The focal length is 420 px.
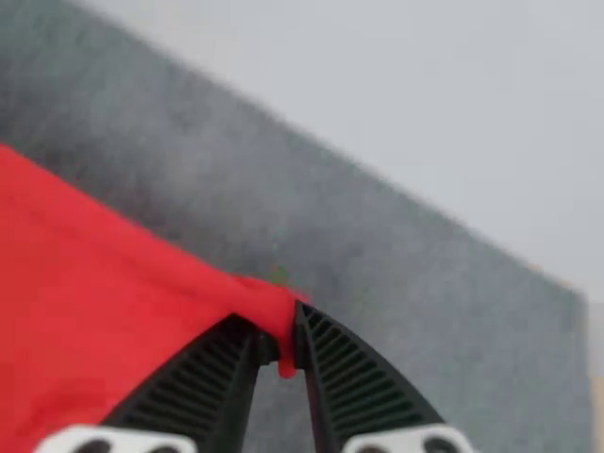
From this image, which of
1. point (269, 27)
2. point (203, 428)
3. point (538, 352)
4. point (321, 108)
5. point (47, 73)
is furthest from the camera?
point (538, 352)

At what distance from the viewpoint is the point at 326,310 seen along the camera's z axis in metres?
0.298

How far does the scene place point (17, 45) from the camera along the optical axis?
247mm

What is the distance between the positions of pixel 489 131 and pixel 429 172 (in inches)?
2.42

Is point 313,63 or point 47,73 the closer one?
point 47,73

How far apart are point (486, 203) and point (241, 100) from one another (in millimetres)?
234

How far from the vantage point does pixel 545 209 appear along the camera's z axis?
378 mm

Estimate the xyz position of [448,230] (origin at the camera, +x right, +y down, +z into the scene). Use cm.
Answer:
(12.8, 0.4, 39.6)

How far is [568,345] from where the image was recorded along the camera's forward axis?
430 millimetres

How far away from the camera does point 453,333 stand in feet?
1.160

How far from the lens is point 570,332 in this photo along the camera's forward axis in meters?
0.439

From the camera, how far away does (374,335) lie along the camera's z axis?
0.312 m

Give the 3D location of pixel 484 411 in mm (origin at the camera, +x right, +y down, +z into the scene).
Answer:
(140, 149, 345)

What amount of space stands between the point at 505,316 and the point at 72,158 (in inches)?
14.56

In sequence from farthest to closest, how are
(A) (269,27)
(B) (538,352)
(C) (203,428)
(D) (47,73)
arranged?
1. (B) (538,352)
2. (A) (269,27)
3. (D) (47,73)
4. (C) (203,428)

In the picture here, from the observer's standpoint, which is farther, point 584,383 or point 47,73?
point 584,383

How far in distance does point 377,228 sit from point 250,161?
0.385 ft

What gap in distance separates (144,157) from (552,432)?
1.346 ft

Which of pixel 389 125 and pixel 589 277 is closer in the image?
pixel 389 125

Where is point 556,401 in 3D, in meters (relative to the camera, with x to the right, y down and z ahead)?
(0.228, 0.162, 0.396)

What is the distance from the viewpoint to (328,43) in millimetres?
296

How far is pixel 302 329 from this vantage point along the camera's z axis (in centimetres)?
11.7
